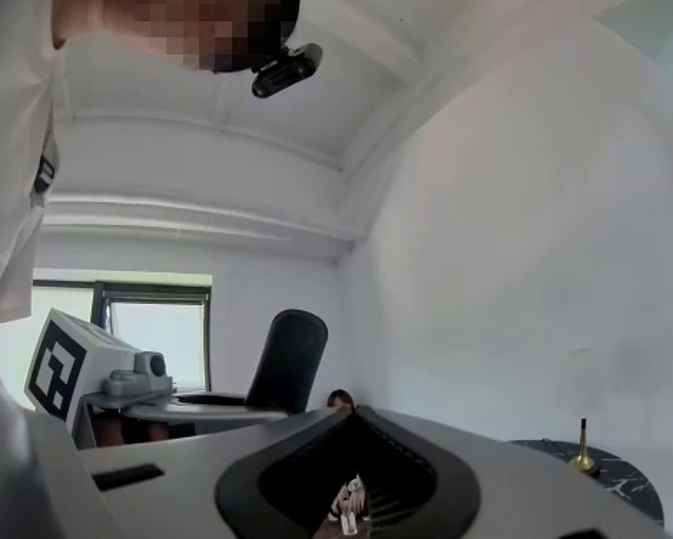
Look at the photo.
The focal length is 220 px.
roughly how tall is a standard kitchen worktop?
A standard kitchen worktop is about 90 cm high.

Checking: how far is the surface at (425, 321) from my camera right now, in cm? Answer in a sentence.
The surface at (425, 321) has a depth from the camera of 109.3 cm.

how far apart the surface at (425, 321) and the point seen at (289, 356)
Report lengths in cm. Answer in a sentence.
As the crow flies, the surface at (425, 321) to the point seen at (289, 356) is 110.3 cm.

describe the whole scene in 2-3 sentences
The camera looks out over a grey device with a black-edged opening in a plain white room with ceiling beams. On the left there's a white cube with a black and white marker, a tall black rounded panel and a window, with a person in a light top close to the camera above. On the right, a dark marbled surface holds a slim gold and black object.

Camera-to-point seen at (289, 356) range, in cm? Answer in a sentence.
The point seen at (289, 356) lies at roughly 14.7 cm from the camera.

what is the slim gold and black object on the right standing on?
a dark marbled surface

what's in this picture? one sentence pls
A wide-angle view across a grey and black device in a white-walled room, with someone leaning in at the top left and a window behind.

